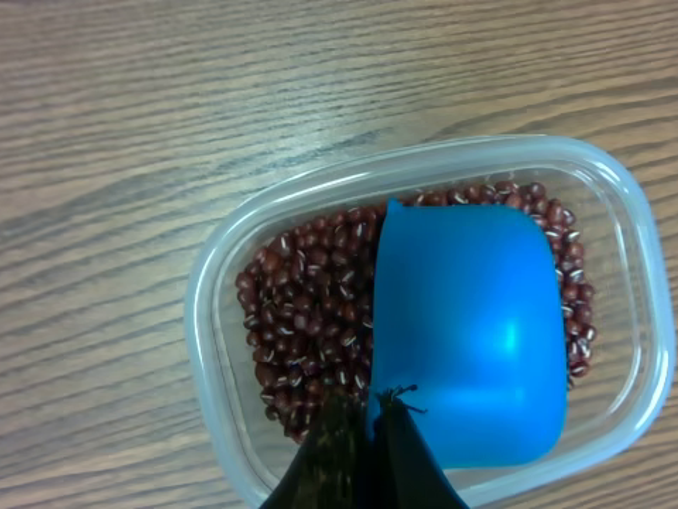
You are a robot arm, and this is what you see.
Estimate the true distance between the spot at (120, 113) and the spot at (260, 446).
Approx. 0.152 meters.

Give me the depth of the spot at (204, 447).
Approx. 0.215 meters.

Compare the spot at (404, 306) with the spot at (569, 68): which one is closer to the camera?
The spot at (404, 306).

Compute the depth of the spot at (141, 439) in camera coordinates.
Approx. 0.213 meters.

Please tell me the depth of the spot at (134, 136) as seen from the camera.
Approx. 0.207 meters.

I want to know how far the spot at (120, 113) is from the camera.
Approx. 0.206 meters.

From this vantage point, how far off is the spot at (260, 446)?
Approx. 0.155 meters.

